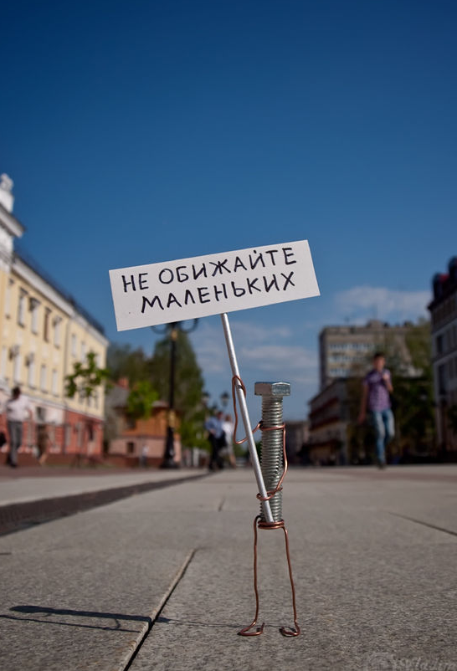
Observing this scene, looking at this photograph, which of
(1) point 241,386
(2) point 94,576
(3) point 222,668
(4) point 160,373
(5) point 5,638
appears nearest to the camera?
(3) point 222,668

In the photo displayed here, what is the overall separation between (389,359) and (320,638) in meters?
62.0

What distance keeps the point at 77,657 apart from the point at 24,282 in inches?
1482

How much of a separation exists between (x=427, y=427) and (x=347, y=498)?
6493 cm

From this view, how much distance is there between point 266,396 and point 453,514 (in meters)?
3.57

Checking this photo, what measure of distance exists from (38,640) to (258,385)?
0.90 m

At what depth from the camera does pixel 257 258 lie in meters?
2.12

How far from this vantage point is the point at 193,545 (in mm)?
3682

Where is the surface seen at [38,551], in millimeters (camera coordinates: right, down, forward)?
(-967, 1099, 3355)

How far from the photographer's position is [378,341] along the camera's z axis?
65.6m

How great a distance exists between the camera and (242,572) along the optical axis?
2764 millimetres

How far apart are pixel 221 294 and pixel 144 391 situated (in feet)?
155

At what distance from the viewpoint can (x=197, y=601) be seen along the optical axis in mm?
2192

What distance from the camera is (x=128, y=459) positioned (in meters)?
51.2

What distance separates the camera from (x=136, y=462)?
171 feet

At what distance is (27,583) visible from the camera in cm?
252

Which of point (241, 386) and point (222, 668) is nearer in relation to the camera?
point (222, 668)

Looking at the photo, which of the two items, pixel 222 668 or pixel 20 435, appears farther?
pixel 20 435

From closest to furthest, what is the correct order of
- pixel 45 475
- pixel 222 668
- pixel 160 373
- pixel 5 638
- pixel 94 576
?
pixel 222 668
pixel 5 638
pixel 94 576
pixel 45 475
pixel 160 373

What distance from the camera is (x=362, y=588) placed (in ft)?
7.70

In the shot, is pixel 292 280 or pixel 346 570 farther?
pixel 346 570

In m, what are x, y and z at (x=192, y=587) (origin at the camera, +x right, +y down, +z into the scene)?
(-0.13, 0.94, 2.44)

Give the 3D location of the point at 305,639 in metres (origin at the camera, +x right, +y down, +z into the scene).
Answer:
(0.20, 0.79, 1.70)
